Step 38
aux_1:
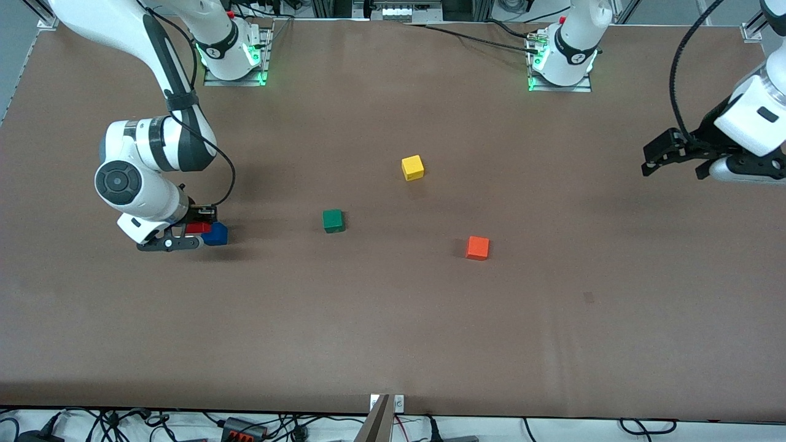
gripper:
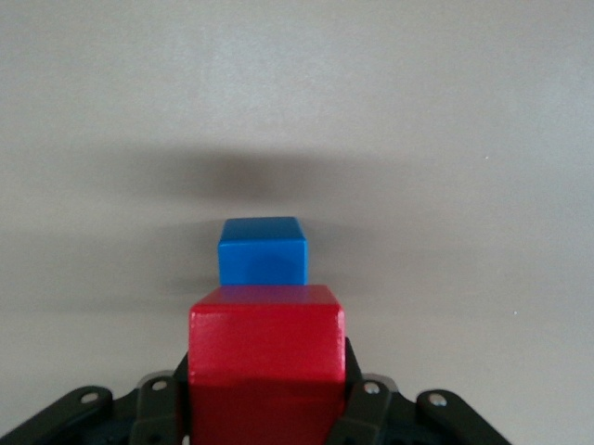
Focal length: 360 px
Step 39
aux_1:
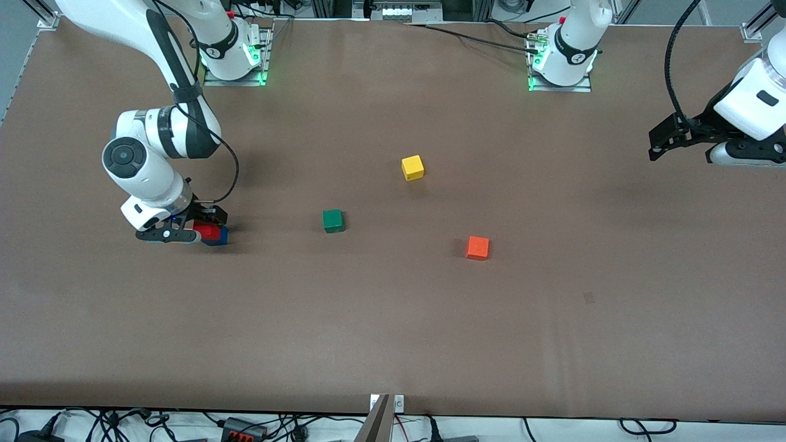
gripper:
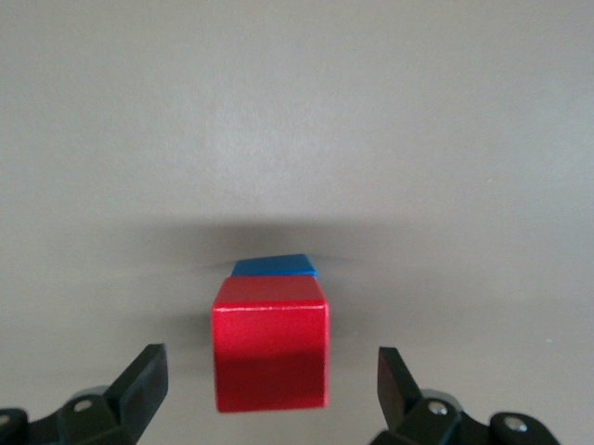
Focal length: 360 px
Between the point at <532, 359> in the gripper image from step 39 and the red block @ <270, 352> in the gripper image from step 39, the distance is 0.229 metres.
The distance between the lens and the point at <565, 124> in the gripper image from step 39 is 0.254 metres.
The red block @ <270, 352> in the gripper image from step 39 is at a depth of 0.151 metres.
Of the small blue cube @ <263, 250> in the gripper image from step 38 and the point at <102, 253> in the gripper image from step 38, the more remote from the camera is the point at <102, 253> in the gripper image from step 38.
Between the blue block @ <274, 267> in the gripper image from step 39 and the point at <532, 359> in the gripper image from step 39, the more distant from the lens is the point at <532, 359> in the gripper image from step 39.
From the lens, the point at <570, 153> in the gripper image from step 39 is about 0.256 metres away.
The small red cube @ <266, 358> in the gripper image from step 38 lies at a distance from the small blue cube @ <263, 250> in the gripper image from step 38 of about 0.087 metres.
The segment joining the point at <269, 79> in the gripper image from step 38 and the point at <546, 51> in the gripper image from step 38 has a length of 0.183 metres.
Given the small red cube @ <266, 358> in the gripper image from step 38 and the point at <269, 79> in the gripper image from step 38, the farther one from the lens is the point at <269, 79> in the gripper image from step 38.
